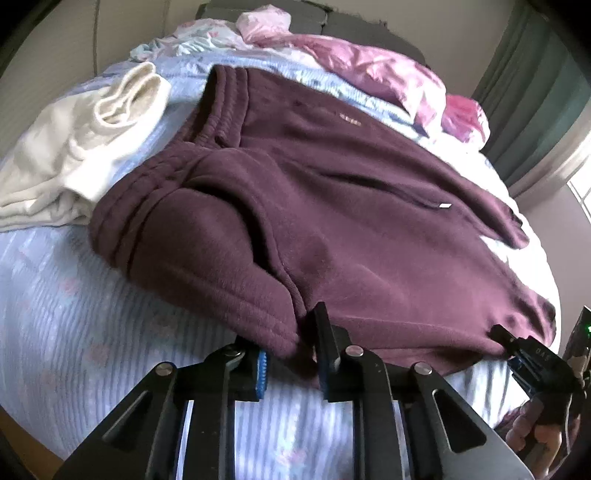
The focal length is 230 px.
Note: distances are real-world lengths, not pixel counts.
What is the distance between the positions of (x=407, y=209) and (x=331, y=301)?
15.0 cm

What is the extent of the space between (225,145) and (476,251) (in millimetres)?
344

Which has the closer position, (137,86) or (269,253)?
(269,253)

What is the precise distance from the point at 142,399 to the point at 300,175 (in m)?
0.198

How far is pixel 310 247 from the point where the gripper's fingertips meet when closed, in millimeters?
43

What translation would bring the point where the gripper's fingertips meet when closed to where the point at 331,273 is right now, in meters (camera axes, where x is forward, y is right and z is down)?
(0.014, 0.025, -0.020)

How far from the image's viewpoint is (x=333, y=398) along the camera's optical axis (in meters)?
0.065

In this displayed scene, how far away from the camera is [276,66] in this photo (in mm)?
400

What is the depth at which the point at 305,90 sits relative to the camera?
280 millimetres

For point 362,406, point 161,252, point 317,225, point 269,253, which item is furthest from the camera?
point 317,225

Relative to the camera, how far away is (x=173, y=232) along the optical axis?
0.310 feet

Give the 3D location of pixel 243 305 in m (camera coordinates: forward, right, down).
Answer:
(0.091, -0.021, 0.023)

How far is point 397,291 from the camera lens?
7.05 inches

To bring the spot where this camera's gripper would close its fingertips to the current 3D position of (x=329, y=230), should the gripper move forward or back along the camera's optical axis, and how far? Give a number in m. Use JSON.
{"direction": "forward", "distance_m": 0.052}

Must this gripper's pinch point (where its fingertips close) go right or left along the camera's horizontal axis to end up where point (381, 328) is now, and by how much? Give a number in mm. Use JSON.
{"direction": "right", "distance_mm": 60}

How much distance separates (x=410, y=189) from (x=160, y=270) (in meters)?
0.255

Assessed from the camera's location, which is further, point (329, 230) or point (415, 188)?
point (415, 188)

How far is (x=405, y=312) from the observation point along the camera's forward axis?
169 mm

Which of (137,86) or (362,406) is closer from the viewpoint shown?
(362,406)

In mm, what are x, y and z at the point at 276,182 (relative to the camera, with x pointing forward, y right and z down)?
(174, -13, -54)

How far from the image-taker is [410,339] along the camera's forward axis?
13.7cm

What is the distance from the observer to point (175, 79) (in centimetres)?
29.6

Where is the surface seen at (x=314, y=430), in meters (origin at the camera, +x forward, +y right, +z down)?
(0.127, 0.015, 0.131)

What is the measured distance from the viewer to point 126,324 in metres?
0.124

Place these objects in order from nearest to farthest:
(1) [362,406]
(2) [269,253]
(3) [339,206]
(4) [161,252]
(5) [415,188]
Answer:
1. (1) [362,406]
2. (4) [161,252]
3. (2) [269,253]
4. (3) [339,206]
5. (5) [415,188]

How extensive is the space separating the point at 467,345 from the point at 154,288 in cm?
23.5

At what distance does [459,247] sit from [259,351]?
0.274 metres
